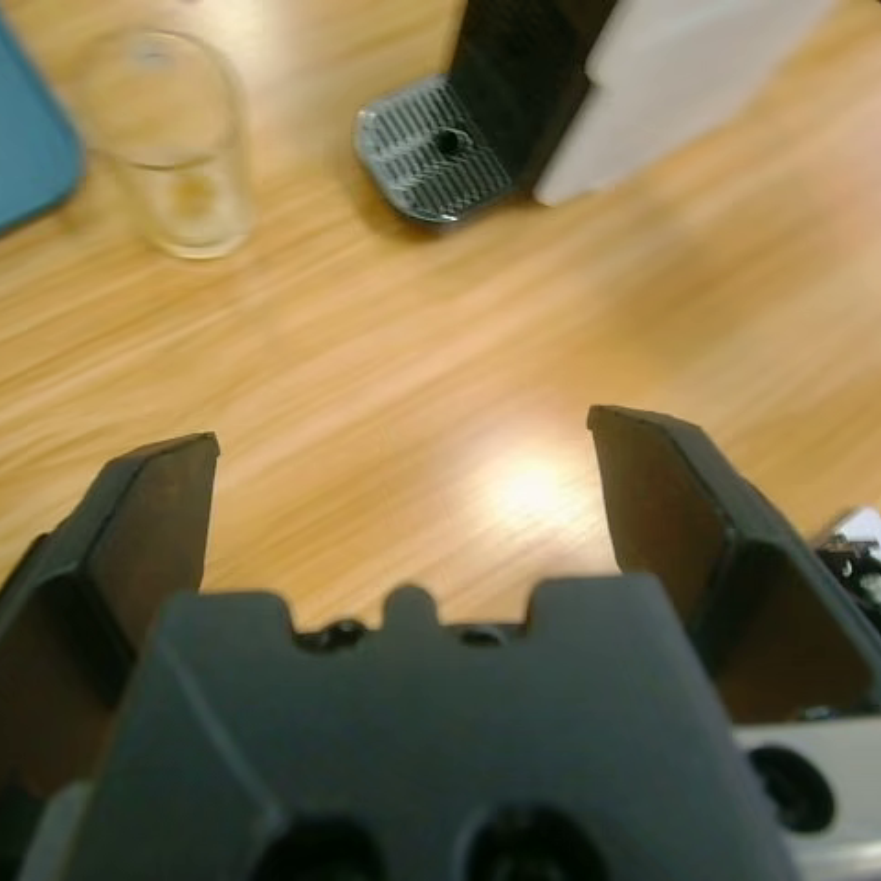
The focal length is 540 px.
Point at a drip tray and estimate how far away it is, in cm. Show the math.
Position in the image: (423, 147)
Endpoints: (389, 95), (467, 218)
Apparent size = sqrt((467 - 389)^2 + (218 - 95)^2) = 146 px
Real size ≈ 8.6 cm
Depth = focal length * real size / apparent size = 540 * 8.6 / 146 = 31.8 cm
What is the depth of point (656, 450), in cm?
9.8
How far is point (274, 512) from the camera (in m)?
0.303
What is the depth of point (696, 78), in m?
0.285
